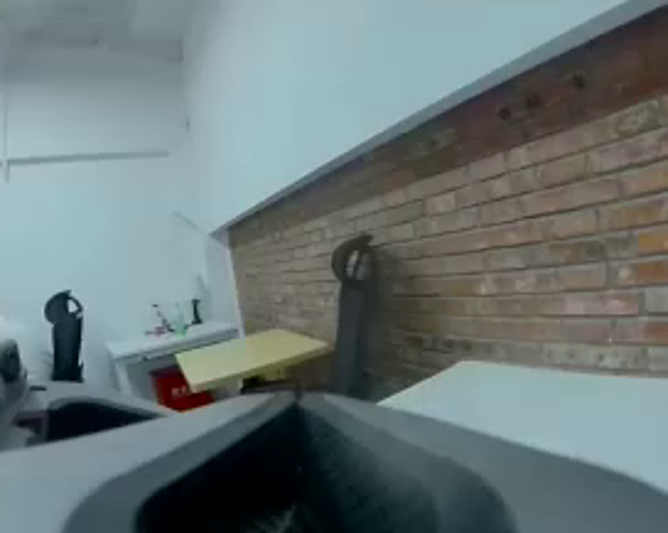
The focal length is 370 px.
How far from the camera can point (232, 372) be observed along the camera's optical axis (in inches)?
55.68

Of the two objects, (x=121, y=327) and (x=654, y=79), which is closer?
(x=654, y=79)

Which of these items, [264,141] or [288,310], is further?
[288,310]

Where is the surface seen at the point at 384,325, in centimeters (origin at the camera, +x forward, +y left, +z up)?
(130.7, -17.7, -20.9)

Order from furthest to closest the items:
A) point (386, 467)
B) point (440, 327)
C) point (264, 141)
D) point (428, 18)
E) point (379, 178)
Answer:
point (264, 141)
point (379, 178)
point (440, 327)
point (428, 18)
point (386, 467)

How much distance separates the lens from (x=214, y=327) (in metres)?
2.369

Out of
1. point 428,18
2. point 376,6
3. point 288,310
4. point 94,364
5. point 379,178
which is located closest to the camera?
point 428,18

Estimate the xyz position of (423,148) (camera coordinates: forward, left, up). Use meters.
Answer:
(1.022, -0.262, 0.337)

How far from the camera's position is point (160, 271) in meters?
2.456

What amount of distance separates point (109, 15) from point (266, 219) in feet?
6.617

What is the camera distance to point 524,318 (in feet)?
2.803

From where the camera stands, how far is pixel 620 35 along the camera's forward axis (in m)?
0.536

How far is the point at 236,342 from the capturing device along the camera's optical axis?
1.883 meters

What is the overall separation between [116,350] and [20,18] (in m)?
2.444

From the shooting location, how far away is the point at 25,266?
6.474ft

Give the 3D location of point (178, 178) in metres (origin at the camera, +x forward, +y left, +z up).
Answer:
(2.578, 1.165, 0.643)

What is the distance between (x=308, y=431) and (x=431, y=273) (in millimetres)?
1030

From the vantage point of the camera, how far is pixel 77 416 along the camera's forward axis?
19.8 centimetres

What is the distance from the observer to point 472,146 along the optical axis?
2.913ft

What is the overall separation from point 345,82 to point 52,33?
2.692m

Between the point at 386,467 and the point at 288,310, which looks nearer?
the point at 386,467

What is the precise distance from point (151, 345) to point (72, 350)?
45.1 centimetres

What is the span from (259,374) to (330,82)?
1.118 m
